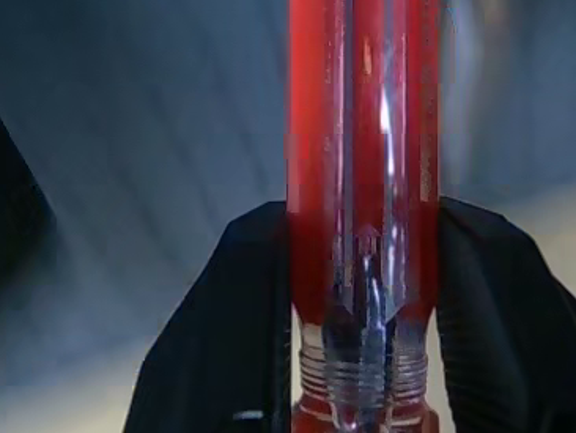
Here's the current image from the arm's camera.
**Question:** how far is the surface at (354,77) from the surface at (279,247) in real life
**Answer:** ~2.5 centimetres

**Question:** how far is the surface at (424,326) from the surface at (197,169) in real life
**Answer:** ~17.3 centimetres

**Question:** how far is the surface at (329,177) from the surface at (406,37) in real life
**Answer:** ~2.2 centimetres

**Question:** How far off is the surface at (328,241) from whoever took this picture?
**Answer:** ~8.8 centimetres

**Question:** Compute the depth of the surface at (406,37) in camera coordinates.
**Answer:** ~8.5 centimetres

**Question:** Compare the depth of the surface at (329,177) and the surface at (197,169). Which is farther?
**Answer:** the surface at (197,169)

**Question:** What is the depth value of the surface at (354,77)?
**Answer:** ~8.5 centimetres

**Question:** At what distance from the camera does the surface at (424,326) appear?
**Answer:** ~9.2 centimetres

